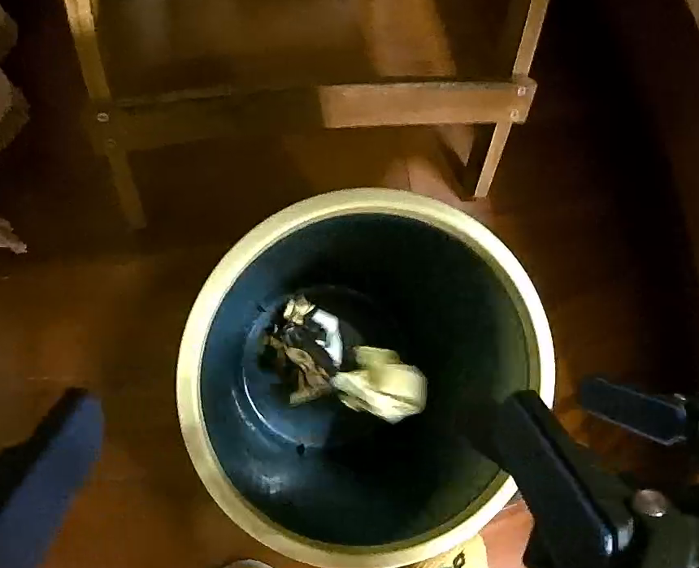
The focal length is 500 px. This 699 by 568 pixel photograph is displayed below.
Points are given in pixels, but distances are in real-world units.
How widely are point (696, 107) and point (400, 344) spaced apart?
47.8 centimetres

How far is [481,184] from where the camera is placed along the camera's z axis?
55.6 centimetres

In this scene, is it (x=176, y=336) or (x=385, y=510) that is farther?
(x=176, y=336)

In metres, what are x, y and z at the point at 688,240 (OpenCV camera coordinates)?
(0.469, -0.052, 0.573)

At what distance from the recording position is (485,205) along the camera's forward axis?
1.916 ft

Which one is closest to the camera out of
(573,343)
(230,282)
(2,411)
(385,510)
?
(230,282)

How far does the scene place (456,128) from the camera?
0.589m

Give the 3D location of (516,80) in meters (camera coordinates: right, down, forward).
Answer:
(0.164, -0.191, 0.434)

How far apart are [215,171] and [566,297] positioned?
1.477ft

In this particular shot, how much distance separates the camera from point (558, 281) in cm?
59.4

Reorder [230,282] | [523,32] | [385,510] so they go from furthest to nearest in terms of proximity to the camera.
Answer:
[523,32]
[385,510]
[230,282]

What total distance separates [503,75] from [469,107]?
55 millimetres

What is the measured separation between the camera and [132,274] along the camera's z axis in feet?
1.633

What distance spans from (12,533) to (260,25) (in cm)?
64.3

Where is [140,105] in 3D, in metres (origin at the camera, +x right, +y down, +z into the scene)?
(-0.169, -0.146, 0.364)

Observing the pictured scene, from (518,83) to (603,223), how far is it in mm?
283

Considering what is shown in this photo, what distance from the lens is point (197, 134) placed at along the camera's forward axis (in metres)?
0.397

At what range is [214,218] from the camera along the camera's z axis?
0.520 metres

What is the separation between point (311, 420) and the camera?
19.58 inches

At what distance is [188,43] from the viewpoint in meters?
0.558

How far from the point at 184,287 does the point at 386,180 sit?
0.255m

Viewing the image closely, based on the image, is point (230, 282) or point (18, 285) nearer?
point (230, 282)
